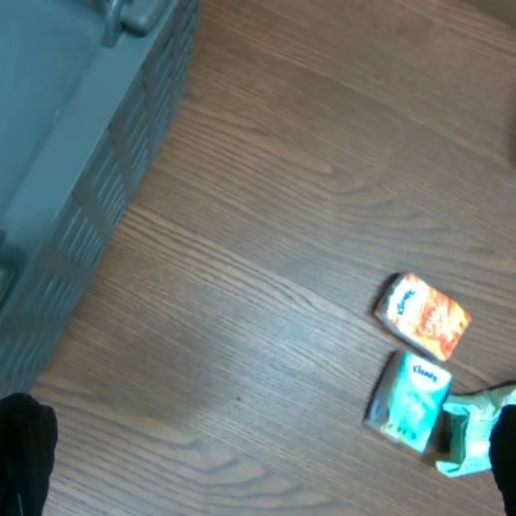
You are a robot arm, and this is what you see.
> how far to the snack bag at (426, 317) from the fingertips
357 mm
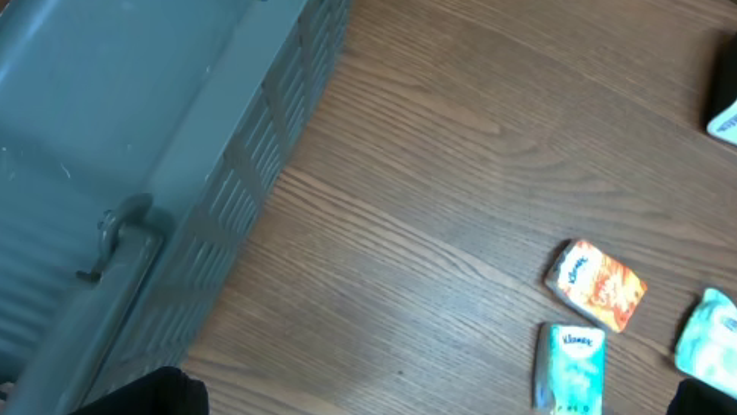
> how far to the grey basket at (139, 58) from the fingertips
416 mm
